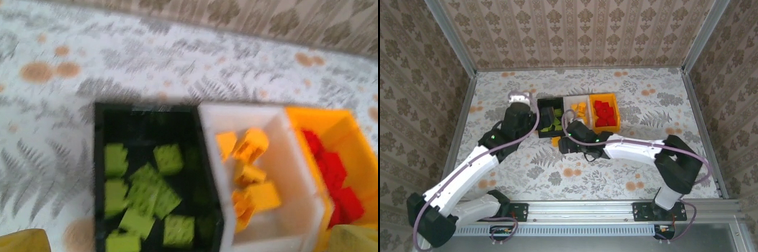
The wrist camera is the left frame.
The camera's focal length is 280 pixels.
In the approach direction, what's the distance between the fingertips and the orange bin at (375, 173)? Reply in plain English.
The forward distance from the fingertips along the approach axis to the orange bin at (375, 173) is 24 cm.
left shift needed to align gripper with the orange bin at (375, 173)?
No.
